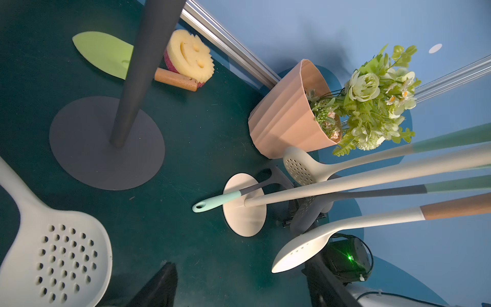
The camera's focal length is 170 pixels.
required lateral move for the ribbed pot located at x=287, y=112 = right
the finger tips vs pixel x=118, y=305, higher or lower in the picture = higher
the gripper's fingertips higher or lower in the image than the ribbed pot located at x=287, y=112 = lower
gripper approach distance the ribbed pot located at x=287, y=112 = 12in
